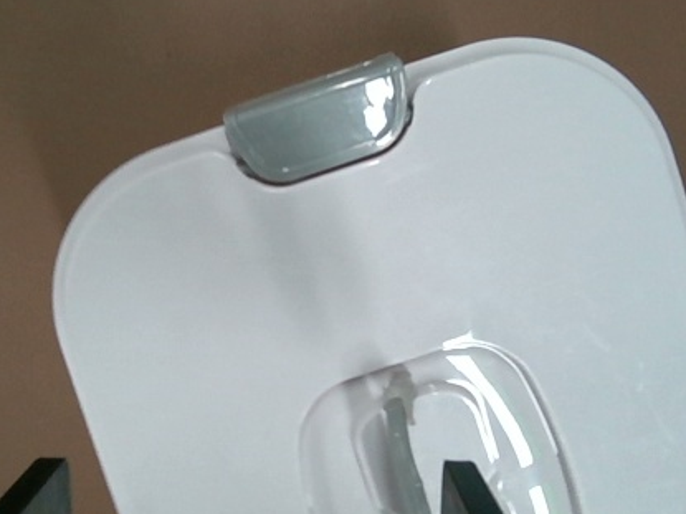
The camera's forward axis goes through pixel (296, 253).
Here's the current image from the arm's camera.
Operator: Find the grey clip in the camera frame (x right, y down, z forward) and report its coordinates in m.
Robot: (0.011, -0.045, 0.223)
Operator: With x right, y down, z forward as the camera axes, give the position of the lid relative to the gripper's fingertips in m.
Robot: (0.078, -0.048, 0.067)
